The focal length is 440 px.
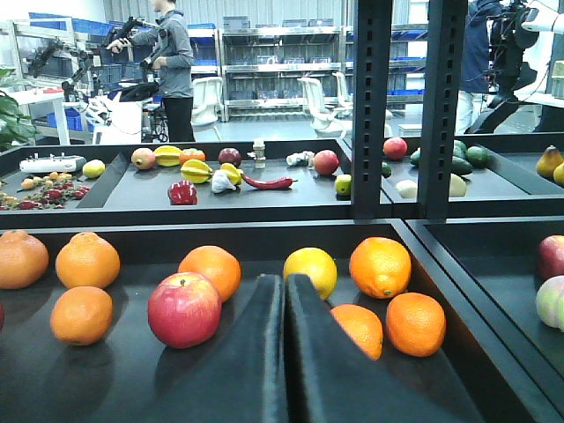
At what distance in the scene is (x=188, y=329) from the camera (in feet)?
1.86

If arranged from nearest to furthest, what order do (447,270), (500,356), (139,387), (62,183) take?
(500,356) < (139,387) < (447,270) < (62,183)

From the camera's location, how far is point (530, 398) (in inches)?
16.35

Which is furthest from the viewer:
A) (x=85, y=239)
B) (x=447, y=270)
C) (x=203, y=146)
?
(x=203, y=146)

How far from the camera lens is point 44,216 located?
0.93 metres

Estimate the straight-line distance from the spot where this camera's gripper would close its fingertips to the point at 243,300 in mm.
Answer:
612

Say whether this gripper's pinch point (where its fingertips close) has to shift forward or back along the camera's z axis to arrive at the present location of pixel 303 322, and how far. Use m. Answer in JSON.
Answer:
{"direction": "back", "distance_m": 0.029}

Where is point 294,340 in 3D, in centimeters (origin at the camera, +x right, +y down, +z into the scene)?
(0.3, 3.0, 9.3)

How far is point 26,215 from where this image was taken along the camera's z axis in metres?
0.93

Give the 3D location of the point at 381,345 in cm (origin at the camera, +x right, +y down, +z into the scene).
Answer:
(12.4, 17.8, 54.6)

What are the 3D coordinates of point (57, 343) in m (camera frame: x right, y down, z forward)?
(-0.304, 0.197, 0.618)

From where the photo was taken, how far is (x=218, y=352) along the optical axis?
8.2cm

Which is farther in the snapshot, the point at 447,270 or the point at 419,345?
the point at 447,270

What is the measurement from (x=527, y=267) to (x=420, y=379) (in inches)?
15.44

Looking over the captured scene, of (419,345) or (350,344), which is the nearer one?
(350,344)

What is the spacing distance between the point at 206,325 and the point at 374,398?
54.6 centimetres

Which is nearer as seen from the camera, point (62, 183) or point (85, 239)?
point (85, 239)

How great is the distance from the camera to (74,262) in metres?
0.72

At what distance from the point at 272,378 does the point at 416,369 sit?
1.762 feet

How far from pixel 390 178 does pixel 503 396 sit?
950mm

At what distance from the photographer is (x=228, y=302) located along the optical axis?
2.333ft

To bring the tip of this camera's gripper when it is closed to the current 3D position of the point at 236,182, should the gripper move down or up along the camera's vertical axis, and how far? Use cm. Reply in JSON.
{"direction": "up", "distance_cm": 7.9}

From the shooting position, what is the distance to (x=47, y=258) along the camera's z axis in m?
0.80

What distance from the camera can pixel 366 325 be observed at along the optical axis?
1.759ft

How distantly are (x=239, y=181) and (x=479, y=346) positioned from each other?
895mm

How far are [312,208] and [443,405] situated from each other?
1.643 feet

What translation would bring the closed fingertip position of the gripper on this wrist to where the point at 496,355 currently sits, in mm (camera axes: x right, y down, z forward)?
(229, 134, 354)
